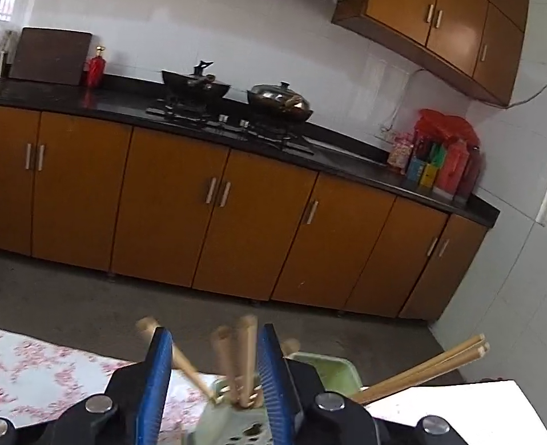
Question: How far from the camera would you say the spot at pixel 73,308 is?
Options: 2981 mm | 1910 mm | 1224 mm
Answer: 1224 mm

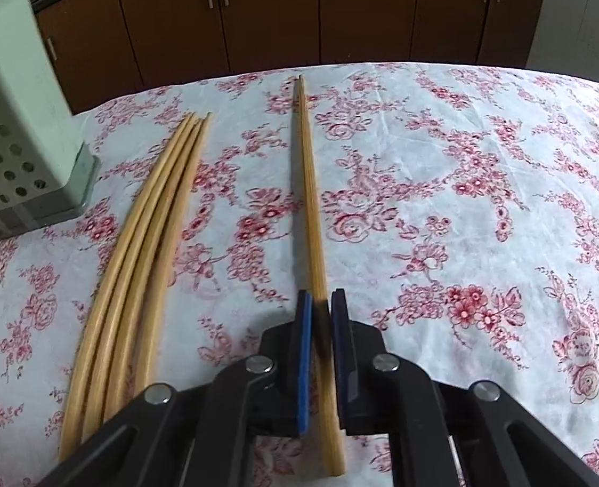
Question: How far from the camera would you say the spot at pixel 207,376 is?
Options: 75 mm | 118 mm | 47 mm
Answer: 118 mm

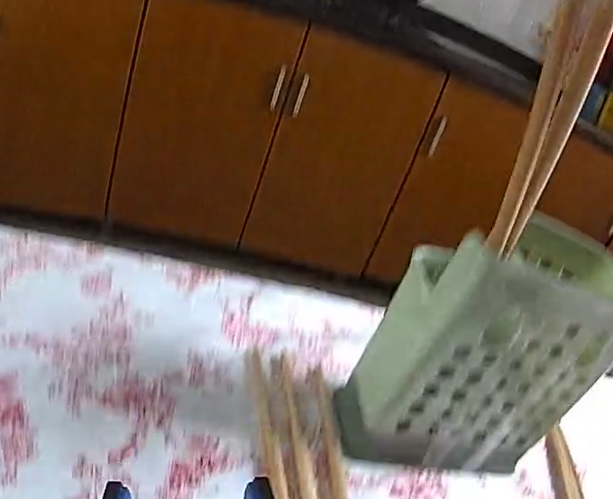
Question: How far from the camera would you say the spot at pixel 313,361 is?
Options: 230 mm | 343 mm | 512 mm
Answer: 343 mm

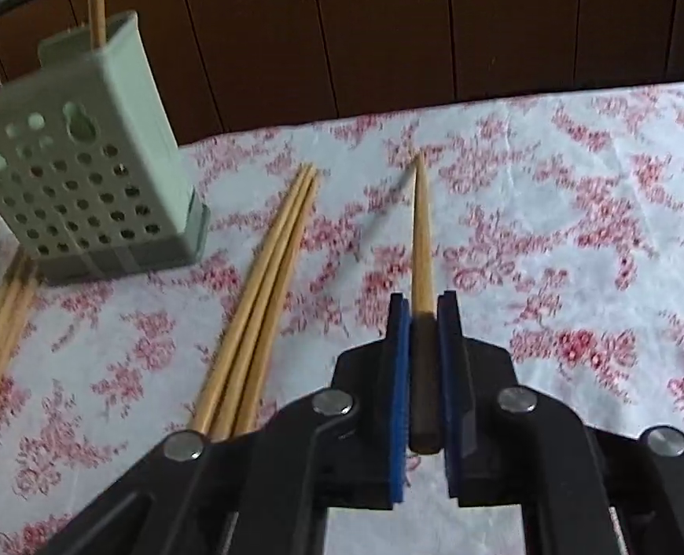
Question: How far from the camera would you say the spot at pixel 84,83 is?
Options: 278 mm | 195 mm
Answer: 195 mm

